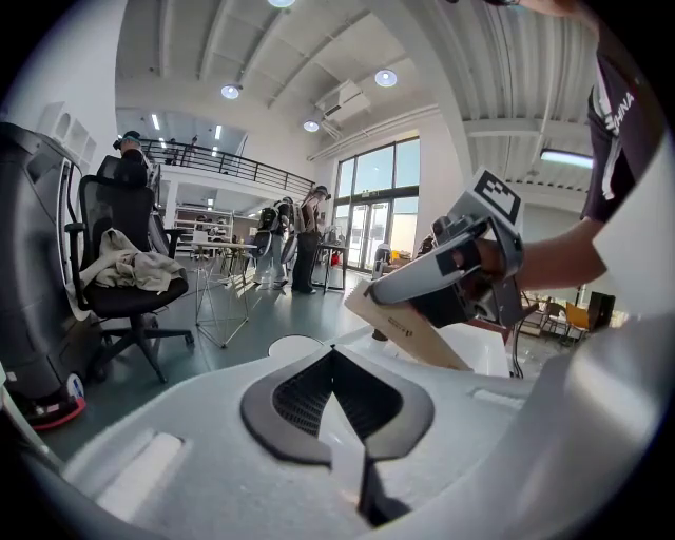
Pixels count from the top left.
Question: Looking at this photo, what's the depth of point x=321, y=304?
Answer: 2.034 m or so.

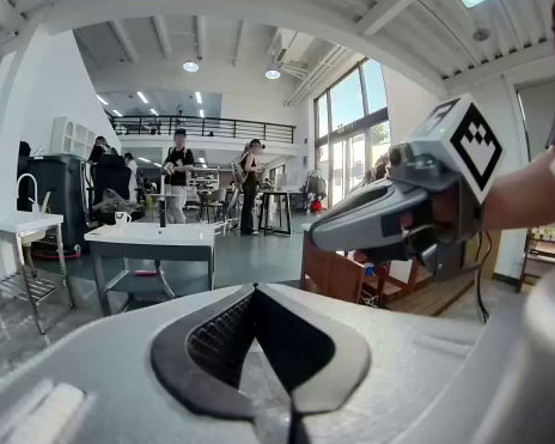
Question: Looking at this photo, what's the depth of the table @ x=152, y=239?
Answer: 0.787 m or so.

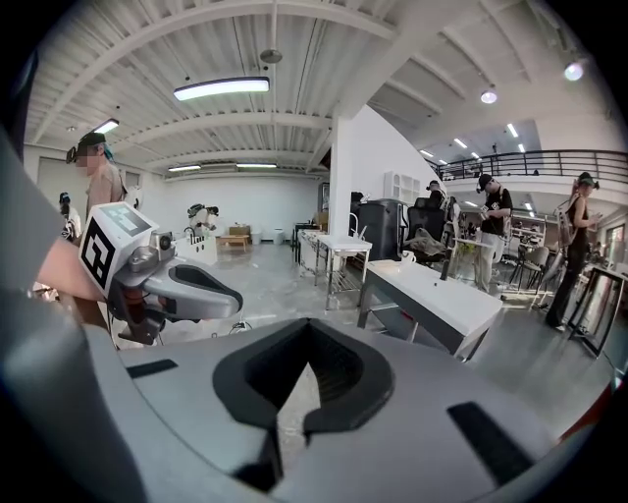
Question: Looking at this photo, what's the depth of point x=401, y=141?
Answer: 3.026 m or so.

